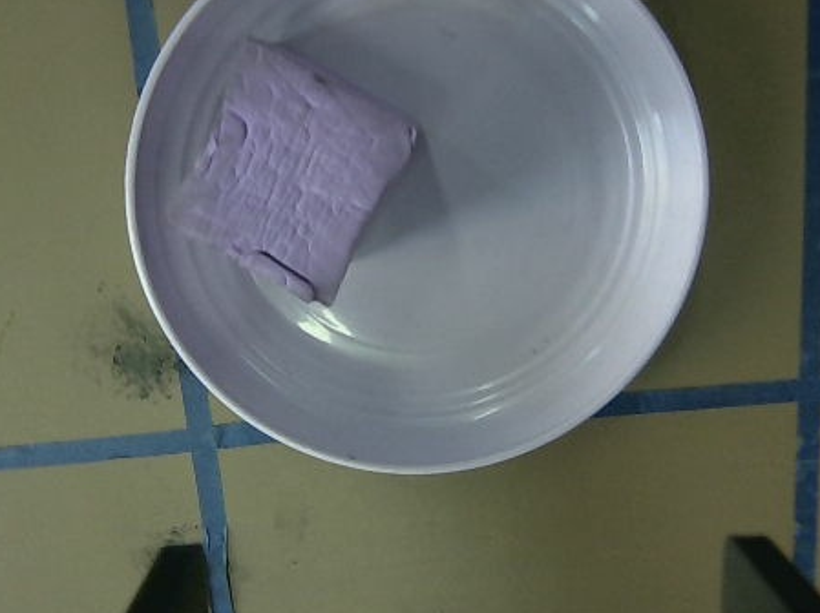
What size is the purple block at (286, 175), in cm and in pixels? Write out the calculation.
True size ≈ 6.8 cm
Edge pixels: (240, 263), (337, 79)
Size in pixels = sqrt((337 - 240)^2 + (263 - 79)^2) = 208 px
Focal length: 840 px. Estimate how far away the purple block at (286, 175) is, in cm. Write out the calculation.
Distance from the camera = focal length * true size / size in pixels = 840 * 6.8 / 208 = 27.5 cm
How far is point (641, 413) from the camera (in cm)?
33.5
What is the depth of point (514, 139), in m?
0.310
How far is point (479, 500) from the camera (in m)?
0.343
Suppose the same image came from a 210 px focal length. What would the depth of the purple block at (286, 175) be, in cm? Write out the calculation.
Distance from the camera = focal length * true size / size in pixels = 210 * 6.8 / 208 = 6.9 cm
